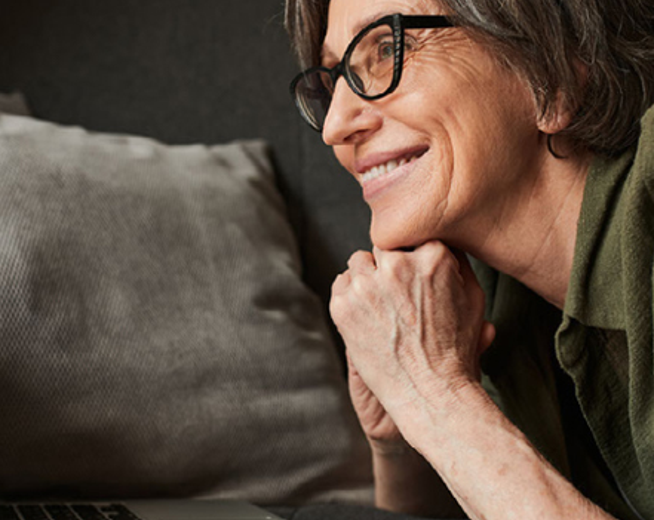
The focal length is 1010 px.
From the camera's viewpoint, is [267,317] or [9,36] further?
[9,36]

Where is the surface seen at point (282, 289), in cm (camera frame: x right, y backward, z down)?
(-6, -143, 4)

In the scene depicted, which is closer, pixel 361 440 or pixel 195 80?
pixel 361 440

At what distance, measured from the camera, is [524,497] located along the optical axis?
2.70 feet

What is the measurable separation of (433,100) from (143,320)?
1.53ft

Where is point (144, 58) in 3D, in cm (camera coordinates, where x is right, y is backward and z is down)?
(-32, -175, -35)

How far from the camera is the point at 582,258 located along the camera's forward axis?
1012mm

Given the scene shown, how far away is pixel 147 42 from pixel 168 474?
2.75 feet

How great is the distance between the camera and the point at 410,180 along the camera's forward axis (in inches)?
43.4

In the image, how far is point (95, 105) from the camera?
1.73m

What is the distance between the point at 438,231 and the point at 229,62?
767 mm

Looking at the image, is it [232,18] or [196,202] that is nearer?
[196,202]

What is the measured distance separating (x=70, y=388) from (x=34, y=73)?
2.51ft

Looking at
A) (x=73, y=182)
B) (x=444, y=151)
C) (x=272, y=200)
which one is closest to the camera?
(x=444, y=151)

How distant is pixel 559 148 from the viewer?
3.65 ft

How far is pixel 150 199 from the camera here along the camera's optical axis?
1.38 meters

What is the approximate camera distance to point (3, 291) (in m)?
1.18

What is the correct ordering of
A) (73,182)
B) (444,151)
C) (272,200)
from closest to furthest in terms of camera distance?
(444,151)
(73,182)
(272,200)

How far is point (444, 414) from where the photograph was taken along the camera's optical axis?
3.11 ft

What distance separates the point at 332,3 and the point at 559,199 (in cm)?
36

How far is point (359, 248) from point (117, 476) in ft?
2.00

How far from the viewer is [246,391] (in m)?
1.31

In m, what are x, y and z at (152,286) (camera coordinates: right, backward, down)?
(-0.23, -1.30, 0.03)
